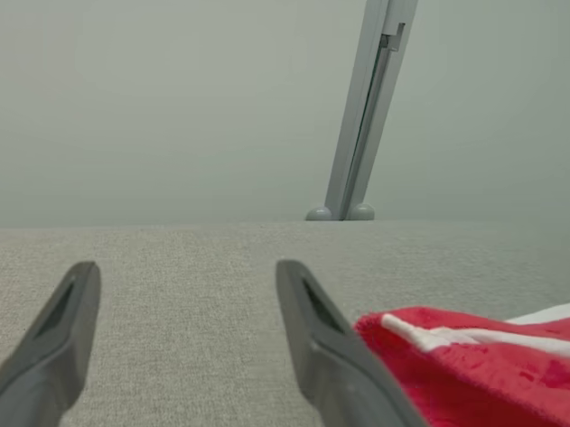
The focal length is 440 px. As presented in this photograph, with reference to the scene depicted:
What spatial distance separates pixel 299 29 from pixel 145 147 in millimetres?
249

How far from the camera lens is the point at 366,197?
742 mm

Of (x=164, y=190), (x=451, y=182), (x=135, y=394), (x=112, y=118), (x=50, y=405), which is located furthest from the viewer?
(x=451, y=182)

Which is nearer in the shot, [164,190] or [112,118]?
[112,118]

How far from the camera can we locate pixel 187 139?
604 millimetres

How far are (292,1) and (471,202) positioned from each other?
1.458 feet

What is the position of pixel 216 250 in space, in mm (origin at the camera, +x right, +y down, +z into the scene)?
(-50, 27, 321)

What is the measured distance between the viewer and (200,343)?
0.226 meters

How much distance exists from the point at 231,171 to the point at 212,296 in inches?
15.54

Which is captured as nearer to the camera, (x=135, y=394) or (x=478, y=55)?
(x=135, y=394)

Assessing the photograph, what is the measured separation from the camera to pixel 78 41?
0.510 metres

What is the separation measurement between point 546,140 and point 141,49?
2.063ft

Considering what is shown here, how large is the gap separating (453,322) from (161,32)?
473 millimetres

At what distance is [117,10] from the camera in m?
0.510

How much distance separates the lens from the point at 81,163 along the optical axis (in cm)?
57.4

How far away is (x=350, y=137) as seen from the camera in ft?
2.221

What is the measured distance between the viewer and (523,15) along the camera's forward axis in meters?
0.666

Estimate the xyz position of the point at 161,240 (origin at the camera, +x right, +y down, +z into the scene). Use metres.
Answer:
(-0.094, 0.021, 0.328)

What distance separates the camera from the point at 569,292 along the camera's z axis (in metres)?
0.329

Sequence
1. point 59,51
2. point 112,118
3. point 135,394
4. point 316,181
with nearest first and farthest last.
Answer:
1. point 135,394
2. point 59,51
3. point 112,118
4. point 316,181

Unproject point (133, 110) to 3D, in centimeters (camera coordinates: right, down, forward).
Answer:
(-19.8, -13.6, 56.5)

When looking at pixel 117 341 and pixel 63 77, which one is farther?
pixel 63 77

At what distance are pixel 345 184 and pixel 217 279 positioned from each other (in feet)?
1.496
